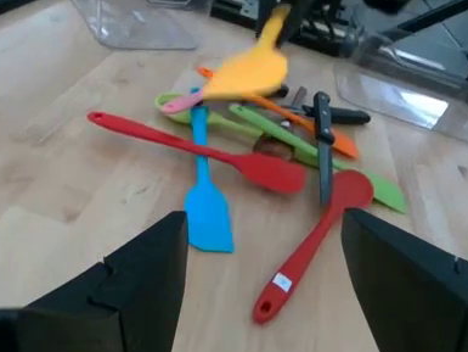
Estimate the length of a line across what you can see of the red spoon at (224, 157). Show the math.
Physical span ≈ 20.8 cm
Edges: (90, 112), (303, 184)
Apparent span = √((303 − 90)² + (184 − 112)²) = 225 px
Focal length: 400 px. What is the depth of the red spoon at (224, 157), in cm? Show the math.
Distance from the camera = focal length × physical span ÷ apparent span = 400 × 20.8 ÷ 225 = 37.0 cm
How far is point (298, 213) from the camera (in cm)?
35.8
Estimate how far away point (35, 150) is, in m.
0.34
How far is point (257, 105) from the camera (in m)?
0.44
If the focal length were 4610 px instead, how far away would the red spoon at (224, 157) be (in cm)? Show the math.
Distance from the camera = focal length × physical span ÷ apparent span = 4610 × 20.8 ÷ 225 = 426.2 cm
